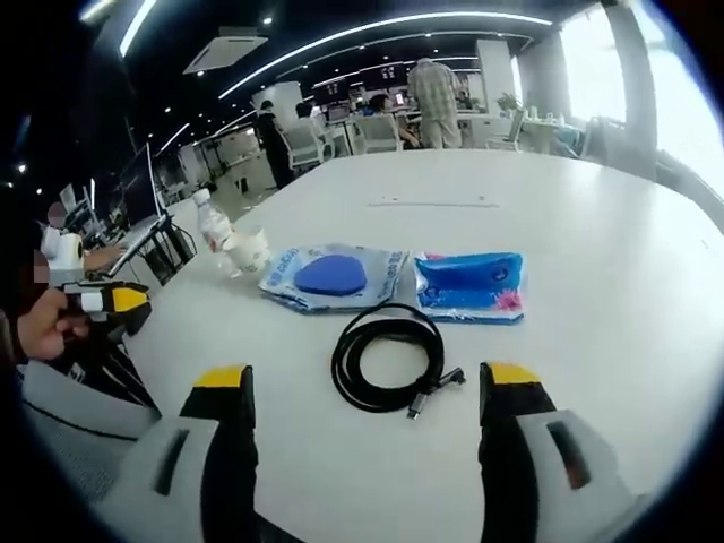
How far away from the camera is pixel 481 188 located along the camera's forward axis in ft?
1.666

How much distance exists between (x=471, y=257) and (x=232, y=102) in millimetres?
5588

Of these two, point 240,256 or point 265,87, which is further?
point 265,87

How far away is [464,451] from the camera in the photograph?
133 millimetres

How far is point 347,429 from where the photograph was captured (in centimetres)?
17.1

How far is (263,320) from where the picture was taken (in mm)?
302

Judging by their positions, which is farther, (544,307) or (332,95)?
(332,95)

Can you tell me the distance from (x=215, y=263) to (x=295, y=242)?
21.9 cm

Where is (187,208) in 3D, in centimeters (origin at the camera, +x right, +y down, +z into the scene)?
(-148.6, -48.3, 153.8)

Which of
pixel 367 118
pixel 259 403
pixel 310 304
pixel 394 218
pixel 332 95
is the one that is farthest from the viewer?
pixel 332 95

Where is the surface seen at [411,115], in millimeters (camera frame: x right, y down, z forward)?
(596, -1993, 2668)

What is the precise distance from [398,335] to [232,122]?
5.528 m

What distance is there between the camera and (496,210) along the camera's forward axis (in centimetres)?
41.1

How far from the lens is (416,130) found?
2.515m

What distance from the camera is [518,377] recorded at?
83mm

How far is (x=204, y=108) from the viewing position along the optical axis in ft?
11.323

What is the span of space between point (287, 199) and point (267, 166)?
3.832m
